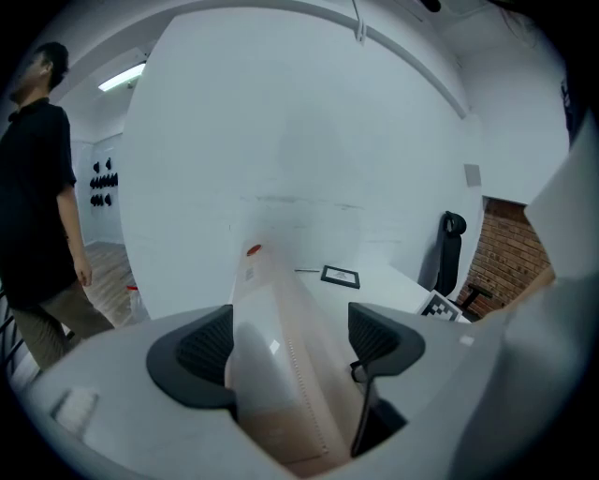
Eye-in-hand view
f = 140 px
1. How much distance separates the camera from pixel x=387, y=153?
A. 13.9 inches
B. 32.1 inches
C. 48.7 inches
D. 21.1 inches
D
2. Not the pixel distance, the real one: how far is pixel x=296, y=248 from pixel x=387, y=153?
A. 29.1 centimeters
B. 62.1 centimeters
B
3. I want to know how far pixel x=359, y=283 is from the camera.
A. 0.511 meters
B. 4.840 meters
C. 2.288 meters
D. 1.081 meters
A
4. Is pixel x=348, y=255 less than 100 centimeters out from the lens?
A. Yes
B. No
A
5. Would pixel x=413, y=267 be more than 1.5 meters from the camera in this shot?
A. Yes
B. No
B
